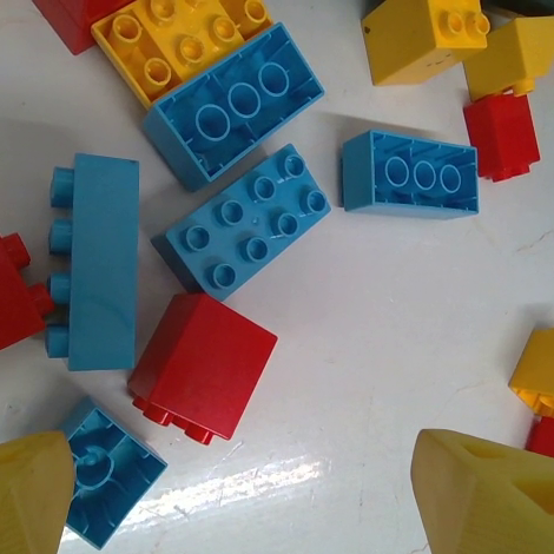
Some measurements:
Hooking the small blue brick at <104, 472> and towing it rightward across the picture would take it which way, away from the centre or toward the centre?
toward the centre
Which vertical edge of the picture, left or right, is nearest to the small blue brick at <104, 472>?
left
